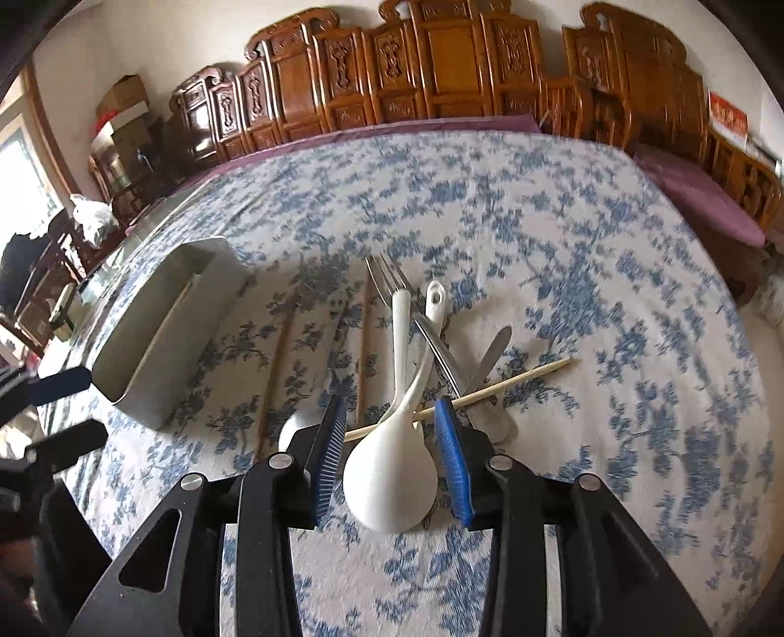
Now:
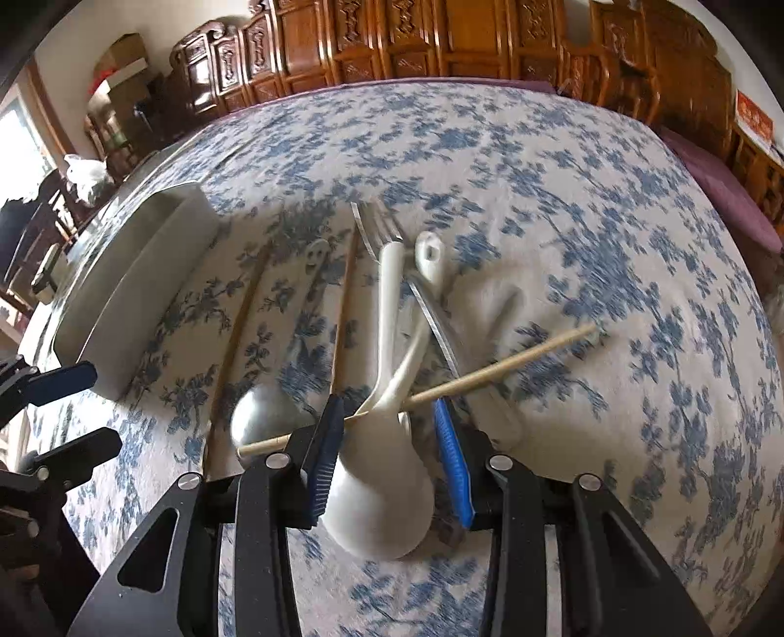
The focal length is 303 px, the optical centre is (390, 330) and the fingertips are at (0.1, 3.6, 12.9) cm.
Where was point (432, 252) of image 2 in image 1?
[436, 297]
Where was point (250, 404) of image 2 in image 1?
[293, 424]
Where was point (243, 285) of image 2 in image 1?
[276, 329]
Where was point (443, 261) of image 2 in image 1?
[444, 304]
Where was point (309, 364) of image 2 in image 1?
[341, 390]
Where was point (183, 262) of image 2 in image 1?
[217, 308]
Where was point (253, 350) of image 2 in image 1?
[291, 382]
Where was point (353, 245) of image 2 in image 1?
[367, 293]
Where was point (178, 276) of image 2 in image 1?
[212, 320]
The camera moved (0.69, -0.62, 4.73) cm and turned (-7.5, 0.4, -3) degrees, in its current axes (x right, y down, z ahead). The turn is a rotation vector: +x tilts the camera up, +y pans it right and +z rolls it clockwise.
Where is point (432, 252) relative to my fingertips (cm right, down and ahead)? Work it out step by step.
Match in image 1: (436, 297)
Lens distortion: small
Corrected for the turn = (436, 297) rotated by (7.5, -0.4, 3) degrees = (438, 259)
Parallax in y = 259 - 252 = 7 px, too small to triangulate
Estimated depth: about 17.2 cm
Right of the camera: about 2.5 cm
Down from the camera: about -4.6 cm
Offset = (right, down, depth) - fingertips = (2.5, -4.6, 17.2) - (0.1, 3.6, 12.9) = (2.4, -8.2, 4.3) cm
Would the fingertips close on that exact spot? no
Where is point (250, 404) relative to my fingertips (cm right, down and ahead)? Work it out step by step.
Match in image 1: (293, 424)
Lens distortion: too large to triangulate
Estimated depth: about 13.7 cm
Right of the camera: about -7.0 cm
Down from the camera: about 3.7 cm
Offset = (right, down, depth) - fingertips = (-7.0, 3.7, 13.7) - (0.1, 3.6, 12.9) = (-7.1, 0.1, 0.8) cm
Would the fingertips close on that exact spot? no
